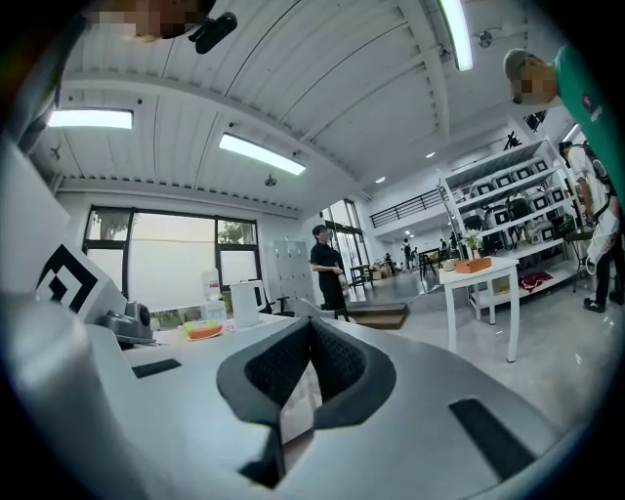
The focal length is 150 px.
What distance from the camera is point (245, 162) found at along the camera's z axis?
2.022 metres

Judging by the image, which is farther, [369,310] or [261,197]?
[261,197]

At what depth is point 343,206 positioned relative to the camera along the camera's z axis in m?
5.054

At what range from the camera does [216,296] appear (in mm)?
1937

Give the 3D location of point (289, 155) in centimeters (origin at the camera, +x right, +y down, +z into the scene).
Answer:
(-37.9, -143.6, 207.2)

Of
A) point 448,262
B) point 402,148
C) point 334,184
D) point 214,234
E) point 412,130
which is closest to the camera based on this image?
point 448,262

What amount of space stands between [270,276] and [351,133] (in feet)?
9.524

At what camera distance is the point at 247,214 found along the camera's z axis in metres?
3.119

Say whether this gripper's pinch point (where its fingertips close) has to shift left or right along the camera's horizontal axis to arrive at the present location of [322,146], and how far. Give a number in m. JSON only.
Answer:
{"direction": "right", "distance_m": 0.143}

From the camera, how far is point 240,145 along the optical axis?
134.8 centimetres

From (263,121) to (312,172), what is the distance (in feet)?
4.606

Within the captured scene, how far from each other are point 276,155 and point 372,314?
2852 millimetres

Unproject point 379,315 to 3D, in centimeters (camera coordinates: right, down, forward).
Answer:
(110.5, 114.9, 225.2)

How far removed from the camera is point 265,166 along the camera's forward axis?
2.221 meters

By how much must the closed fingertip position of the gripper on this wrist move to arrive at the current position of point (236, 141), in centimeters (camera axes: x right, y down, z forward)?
(-82.2, -120.3, 117.5)

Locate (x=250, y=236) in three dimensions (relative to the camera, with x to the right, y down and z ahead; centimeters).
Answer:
(-144.7, -25.4, 321.9)

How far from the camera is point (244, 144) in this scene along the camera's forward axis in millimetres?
1352

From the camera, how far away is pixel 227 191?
2.574 m

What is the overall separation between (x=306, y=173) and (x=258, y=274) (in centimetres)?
232.2

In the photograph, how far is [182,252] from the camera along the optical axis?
7.109 ft

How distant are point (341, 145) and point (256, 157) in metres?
1.343

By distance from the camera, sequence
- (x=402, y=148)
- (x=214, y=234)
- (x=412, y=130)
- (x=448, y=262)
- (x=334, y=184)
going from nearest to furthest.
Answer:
(x=448, y=262) → (x=412, y=130) → (x=402, y=148) → (x=214, y=234) → (x=334, y=184)

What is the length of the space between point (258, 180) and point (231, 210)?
35.81 inches

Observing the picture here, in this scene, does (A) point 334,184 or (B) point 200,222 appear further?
(A) point 334,184

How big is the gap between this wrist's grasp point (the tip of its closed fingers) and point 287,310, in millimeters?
2751

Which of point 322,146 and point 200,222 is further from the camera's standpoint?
point 200,222

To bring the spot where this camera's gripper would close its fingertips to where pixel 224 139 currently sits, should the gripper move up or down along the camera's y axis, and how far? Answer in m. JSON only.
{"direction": "up", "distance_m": 1.193}
